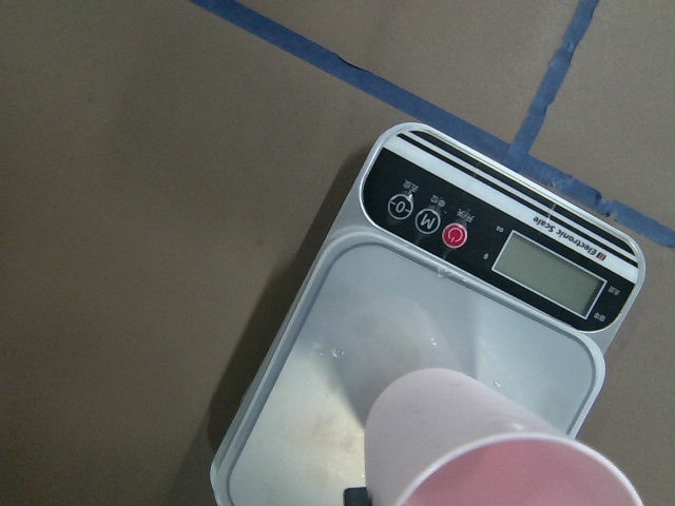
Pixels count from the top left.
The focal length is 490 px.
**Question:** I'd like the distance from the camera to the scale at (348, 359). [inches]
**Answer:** roughly 8.7 in

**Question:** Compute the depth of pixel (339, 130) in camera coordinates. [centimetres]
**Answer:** roughly 24.1 cm

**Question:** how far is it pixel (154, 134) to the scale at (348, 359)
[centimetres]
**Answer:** roughly 14.1 cm

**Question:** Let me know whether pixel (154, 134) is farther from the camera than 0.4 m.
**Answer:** no

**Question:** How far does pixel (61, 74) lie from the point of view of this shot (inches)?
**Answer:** roughly 9.1 in

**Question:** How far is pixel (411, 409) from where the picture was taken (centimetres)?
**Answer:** roughly 18.1 cm

